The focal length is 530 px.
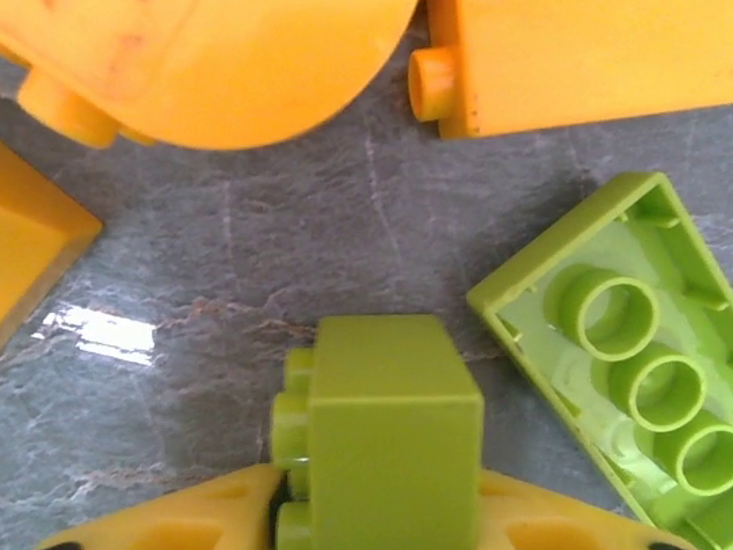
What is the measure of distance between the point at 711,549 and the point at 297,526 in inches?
2.92

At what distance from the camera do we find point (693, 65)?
69 mm

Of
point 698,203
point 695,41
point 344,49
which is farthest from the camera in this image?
point 698,203

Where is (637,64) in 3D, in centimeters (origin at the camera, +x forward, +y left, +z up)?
(6.8, -3.5, 2.7)

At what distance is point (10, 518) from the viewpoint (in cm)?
8.8

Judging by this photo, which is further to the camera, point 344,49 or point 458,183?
point 458,183

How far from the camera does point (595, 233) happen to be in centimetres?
8.6

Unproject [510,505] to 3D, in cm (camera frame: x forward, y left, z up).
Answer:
(7.2, -2.0, -3.2)

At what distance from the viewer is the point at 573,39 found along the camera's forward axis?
0.066 meters

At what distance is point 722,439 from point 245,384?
82mm

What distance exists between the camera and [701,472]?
0.091 m

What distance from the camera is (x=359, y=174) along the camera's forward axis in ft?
0.271

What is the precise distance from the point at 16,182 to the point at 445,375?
0.195ft

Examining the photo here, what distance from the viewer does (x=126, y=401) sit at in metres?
0.086

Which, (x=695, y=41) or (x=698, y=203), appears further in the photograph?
(x=698, y=203)

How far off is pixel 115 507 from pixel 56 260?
1.83 inches

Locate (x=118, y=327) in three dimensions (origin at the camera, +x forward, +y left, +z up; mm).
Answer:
(83, 39, -8)

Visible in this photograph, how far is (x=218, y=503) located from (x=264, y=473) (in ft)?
0.037

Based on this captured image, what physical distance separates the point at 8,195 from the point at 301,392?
4.4 cm

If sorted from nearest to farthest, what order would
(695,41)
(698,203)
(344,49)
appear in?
(344,49), (695,41), (698,203)

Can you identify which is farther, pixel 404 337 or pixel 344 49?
pixel 404 337

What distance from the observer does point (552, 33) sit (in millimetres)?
66

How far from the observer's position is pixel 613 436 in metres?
0.092
